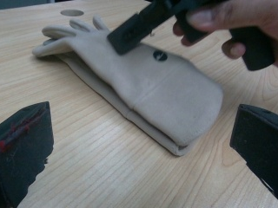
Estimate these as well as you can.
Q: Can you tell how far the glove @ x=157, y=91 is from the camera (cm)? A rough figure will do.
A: 18
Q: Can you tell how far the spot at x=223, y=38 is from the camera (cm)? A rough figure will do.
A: 39
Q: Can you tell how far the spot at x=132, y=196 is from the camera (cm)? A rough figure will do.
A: 13
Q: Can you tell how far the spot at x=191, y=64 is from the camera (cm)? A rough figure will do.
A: 19
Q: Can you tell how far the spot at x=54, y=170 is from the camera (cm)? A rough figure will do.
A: 13
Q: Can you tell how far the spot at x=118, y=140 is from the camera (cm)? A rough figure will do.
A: 16
